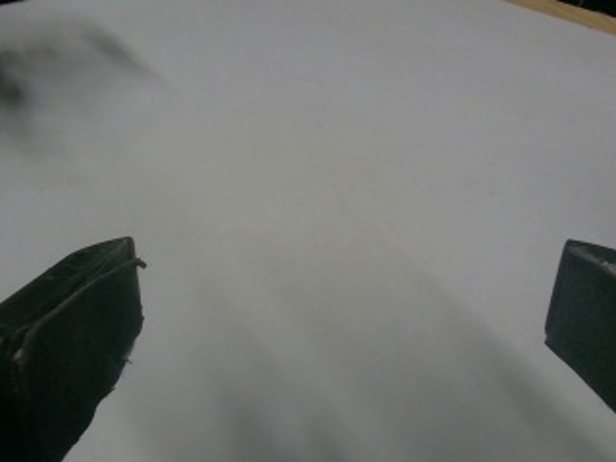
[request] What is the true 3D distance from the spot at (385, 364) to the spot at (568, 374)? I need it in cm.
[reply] 7.0 centimeters
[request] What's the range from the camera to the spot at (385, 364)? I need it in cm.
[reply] 16.7 centimeters
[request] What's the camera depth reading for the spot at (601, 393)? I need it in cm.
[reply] 7.7 centimeters
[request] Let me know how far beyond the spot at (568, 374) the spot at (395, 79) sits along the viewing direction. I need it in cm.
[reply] 15.2 centimeters
